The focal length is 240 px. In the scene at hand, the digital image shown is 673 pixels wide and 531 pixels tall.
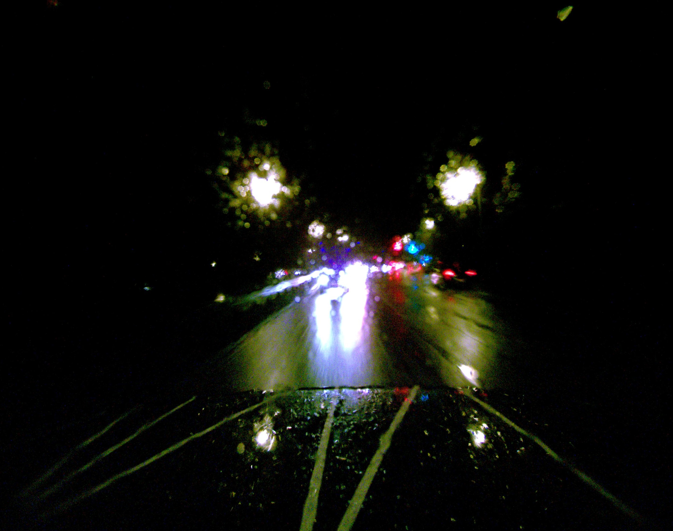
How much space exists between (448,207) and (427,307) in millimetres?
28006

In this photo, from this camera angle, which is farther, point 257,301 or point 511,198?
point 511,198

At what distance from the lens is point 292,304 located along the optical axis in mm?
9482

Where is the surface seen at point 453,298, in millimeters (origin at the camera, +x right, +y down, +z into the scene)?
(5353, 1387, 10937)

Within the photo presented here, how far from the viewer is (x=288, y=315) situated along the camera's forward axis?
7.88 metres

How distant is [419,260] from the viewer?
185 feet

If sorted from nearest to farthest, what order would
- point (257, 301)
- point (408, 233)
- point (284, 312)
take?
1. point (257, 301)
2. point (284, 312)
3. point (408, 233)

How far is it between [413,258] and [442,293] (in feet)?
151

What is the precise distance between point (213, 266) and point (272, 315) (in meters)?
4.66

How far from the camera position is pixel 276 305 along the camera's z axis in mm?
8674

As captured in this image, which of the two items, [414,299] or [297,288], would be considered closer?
[414,299]

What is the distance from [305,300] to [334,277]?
109 inches

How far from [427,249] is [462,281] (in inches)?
1780

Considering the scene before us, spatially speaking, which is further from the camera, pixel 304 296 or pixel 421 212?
pixel 421 212

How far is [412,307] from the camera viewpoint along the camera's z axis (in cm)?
900

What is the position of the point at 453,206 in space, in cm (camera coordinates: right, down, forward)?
(1605, -854, 3269)

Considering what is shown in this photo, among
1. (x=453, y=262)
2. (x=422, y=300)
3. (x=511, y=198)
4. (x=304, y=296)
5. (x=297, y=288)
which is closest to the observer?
(x=422, y=300)

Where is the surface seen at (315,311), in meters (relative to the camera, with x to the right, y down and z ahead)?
(-0.82, 1.59, 8.70)

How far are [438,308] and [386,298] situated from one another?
3288mm

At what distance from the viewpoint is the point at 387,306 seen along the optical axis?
9.27 m

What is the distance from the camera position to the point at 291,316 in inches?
310

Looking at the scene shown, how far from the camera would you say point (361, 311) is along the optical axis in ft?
28.2

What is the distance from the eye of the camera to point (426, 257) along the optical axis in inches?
2199
